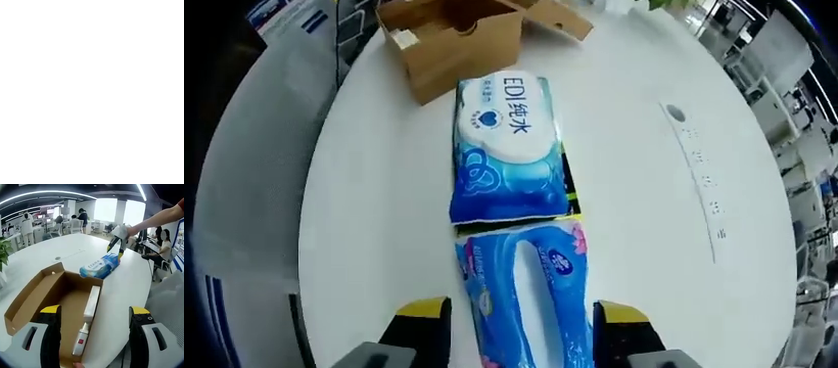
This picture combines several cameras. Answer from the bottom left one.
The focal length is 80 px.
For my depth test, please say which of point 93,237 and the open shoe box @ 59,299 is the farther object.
point 93,237
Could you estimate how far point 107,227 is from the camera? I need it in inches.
approx. 163.0 in
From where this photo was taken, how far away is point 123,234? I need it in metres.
approx. 0.351 m
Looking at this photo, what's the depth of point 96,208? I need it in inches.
approx. 167.6 in
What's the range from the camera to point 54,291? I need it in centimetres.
approx. 25.5 cm
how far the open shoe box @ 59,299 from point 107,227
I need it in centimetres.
approx. 497.7 cm
